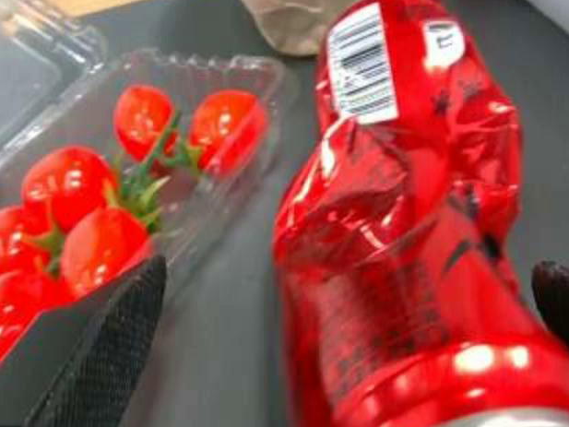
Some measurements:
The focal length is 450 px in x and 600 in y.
Please report the distance between the lens and the surface at (227, 199). Give it in inches.
=> 7.1 inches
Camera-to-surface at (50, 212) range (inches)?
=> 6.7 inches
I'd like the distance from the camera to the surface at (341, 282). Give it in inches.
=> 3.7 inches
How far does the surface at (434, 124) lie from the point of view of this shot (inches)?
=> 4.9 inches
